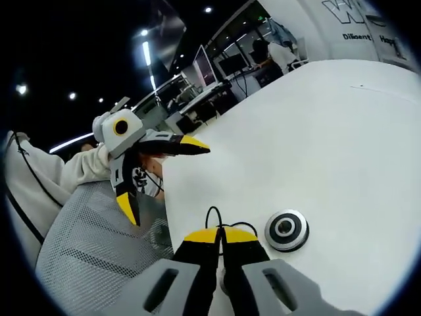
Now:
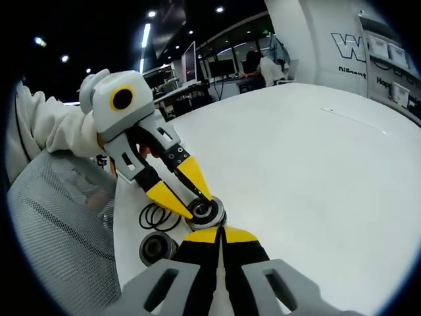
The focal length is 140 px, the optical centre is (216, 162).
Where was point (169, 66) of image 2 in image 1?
[180, 76]
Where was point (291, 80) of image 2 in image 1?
[304, 60]
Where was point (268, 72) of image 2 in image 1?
[279, 57]
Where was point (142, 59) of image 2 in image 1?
[151, 76]
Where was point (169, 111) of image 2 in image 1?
[194, 118]
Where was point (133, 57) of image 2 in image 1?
[141, 77]
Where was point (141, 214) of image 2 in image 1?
hidden
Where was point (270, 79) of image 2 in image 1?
[284, 63]
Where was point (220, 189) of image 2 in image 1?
[292, 198]
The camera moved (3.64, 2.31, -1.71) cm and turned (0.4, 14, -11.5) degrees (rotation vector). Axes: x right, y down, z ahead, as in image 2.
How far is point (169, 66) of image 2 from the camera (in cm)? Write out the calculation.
Same point in image 1: (180, 76)
Lens distortion: too large to triangulate
Estimated depth ≈ 371.2 cm
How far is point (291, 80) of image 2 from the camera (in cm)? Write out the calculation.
Same point in image 1: (304, 60)
Lens distortion: too large to triangulate
Estimated depth ≈ 157.3 cm
